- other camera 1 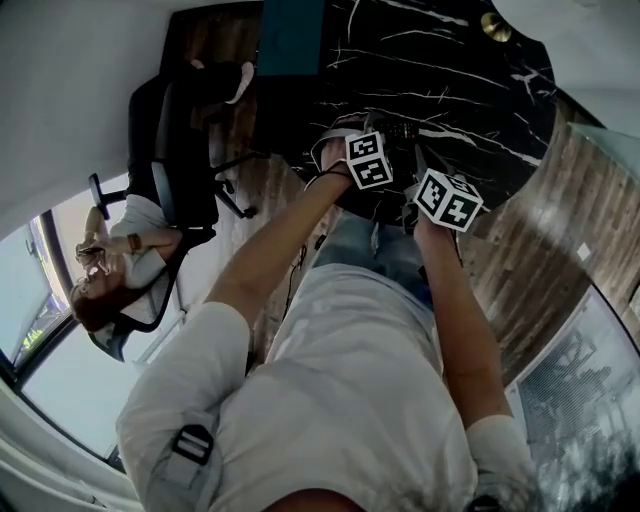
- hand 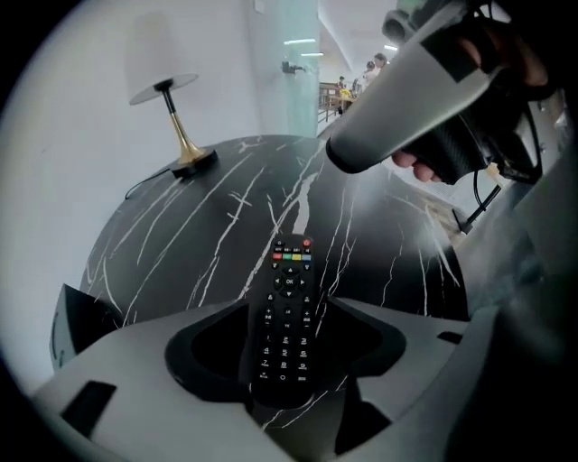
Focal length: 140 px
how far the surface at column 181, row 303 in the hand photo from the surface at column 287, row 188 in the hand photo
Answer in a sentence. The surface at column 181, row 303 in the hand photo and the surface at column 287, row 188 in the hand photo sit about 0.211 meters from each other.
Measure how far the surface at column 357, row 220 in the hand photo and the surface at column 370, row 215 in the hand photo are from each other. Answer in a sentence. As the crow flies, the surface at column 357, row 220 in the hand photo to the surface at column 370, row 215 in the hand photo is 0.026 meters.
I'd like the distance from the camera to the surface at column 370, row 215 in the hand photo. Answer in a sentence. The z-distance from the camera to the surface at column 370, row 215 in the hand photo is 0.175 meters.
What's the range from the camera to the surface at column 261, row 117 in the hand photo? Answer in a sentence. The camera sees the surface at column 261, row 117 in the hand photo at a depth of 0.687 meters.
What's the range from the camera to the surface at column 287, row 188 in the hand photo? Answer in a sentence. The surface at column 287, row 188 in the hand photo is at a depth of 0.212 meters.
